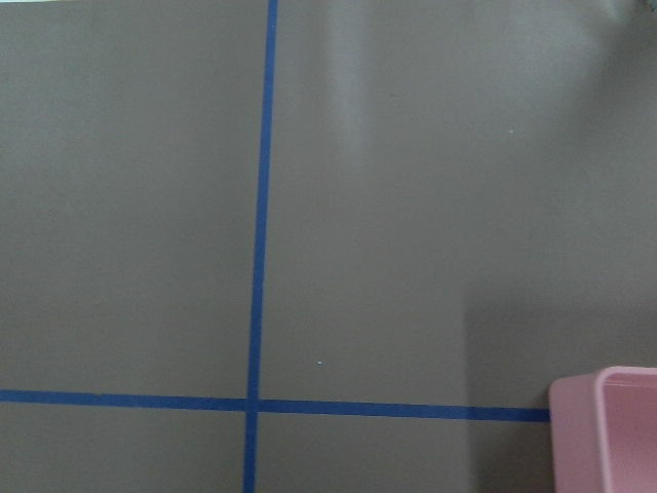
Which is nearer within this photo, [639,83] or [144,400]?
[144,400]

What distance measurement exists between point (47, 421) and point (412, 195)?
371mm

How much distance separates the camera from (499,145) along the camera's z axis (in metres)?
0.435

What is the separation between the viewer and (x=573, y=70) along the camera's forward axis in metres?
0.447

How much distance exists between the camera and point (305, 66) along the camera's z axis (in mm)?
465

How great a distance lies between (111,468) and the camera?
1.287ft

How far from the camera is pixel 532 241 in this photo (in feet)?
1.356

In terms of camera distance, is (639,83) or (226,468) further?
(639,83)

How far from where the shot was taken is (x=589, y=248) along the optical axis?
40.9 cm

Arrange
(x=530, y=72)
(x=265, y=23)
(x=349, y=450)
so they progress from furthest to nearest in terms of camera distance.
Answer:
(x=265, y=23)
(x=530, y=72)
(x=349, y=450)

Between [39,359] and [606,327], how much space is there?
484mm

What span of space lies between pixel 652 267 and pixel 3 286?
57.2 centimetres

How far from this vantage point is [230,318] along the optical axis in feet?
1.358

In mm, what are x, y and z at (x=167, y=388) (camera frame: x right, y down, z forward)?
(-136, 119, 404)

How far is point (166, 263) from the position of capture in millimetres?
428

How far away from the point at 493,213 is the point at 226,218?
0.785 feet

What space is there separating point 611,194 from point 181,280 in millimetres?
388

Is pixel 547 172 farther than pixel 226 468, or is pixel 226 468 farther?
pixel 547 172

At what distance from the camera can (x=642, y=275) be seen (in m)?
0.401

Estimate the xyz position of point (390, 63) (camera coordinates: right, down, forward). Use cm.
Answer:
(6.0, -17.9, 46.0)

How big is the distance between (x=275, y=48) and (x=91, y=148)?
0.203m

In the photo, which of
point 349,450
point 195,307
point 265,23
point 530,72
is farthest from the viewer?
point 265,23

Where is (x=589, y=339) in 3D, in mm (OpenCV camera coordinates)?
(215, 75, 392)
